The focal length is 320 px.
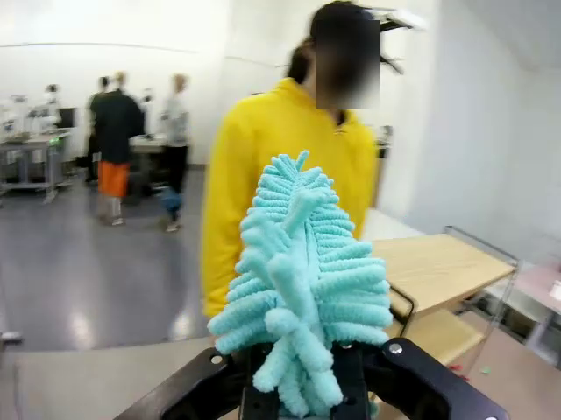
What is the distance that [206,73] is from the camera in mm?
5307

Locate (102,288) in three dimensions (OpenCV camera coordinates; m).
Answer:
(-1.342, 0.555, 2.097)

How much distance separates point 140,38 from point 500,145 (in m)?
5.485

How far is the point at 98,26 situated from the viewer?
4.065 meters

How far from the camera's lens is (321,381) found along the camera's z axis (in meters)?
0.081

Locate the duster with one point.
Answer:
[302,280]

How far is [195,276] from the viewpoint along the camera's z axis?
8.283 ft

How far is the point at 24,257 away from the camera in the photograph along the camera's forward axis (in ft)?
7.090

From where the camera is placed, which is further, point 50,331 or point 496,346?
point 50,331

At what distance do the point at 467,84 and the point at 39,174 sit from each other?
5.256m

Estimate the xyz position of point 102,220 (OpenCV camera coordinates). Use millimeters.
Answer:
(-1965, 57, 3118)

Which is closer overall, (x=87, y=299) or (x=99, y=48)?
(x=87, y=299)

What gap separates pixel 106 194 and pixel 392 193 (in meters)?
2.727

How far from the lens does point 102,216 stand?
306.7 cm

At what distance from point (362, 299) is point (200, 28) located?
19.969 ft

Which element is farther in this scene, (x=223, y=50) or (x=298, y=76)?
(x=223, y=50)

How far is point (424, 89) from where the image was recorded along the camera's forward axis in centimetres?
184.3

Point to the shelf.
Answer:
(438, 272)

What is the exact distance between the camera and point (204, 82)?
5.351 metres
